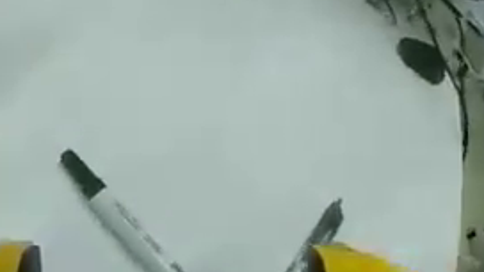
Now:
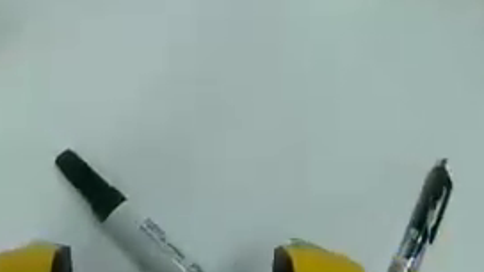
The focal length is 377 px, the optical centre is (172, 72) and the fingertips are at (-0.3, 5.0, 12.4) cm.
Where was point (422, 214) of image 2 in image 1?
[320, 235]
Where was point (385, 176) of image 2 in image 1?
[307, 210]
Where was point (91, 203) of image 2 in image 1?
[85, 189]
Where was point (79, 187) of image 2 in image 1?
[76, 178]
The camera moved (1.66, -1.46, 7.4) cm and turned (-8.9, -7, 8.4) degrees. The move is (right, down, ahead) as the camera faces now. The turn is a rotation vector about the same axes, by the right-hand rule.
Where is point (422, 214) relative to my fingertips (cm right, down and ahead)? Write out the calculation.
Same point in image 1: (320, 235)
Lens distortion: too large to triangulate
Depth by eye ≈ 15.5 cm
Right of the camera ≈ 13.1 cm
Down from the camera ≈ 7.4 cm
From the fingertips = (right, down, depth) - fingertips = (13.1, 7.4, 15.5) - (-0.3, 5.0, 12.4) = (13.4, 2.4, 3.1) cm
Is that point where the fingertips would close? no
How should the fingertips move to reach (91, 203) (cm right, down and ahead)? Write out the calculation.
Same point in image 1: (85, 189)
Lens distortion: small
Without the rotation = (85, 189) rotated by (8.9, 7, -8.4) degrees = (147, 133)
Disparity in y = 133 - 203 = -70 px
Pixels from centre = 133 - 72 = 61 px
Depth = (focal length * move down - pixels from centre * move ahead) / disparity = (377 * (-1.46) - 61 * 7.4) / (-70) = (-550.42 - 451.4) / (-70) = -1001.82 / (-70) = 14.3 cm
Right of the camera ≈ -3.3 cm
Down from the camera ≈ 5.3 cm
From the fingertips = (right, down, depth) - fingertips = (-3.3, 5.3, 14.3) - (-0.3, 5.0, 12.4) = (-3.0, 0.3, 1.9) cm
Is that point where the fingertips would close? no
